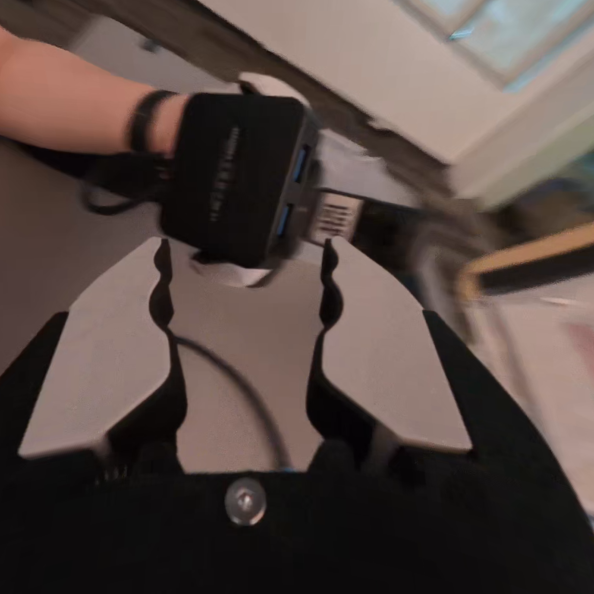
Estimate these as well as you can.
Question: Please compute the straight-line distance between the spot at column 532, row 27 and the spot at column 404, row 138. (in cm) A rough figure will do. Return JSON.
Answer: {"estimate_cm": 111}

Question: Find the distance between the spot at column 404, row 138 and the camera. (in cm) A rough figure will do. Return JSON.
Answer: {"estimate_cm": 331}

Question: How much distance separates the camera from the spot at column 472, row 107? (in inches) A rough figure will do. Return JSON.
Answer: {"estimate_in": 119}

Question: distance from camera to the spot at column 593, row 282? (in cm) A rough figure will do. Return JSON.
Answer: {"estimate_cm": 43}

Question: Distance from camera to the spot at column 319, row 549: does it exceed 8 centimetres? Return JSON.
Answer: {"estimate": false}

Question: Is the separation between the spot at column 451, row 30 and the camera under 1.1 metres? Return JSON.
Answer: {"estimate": false}

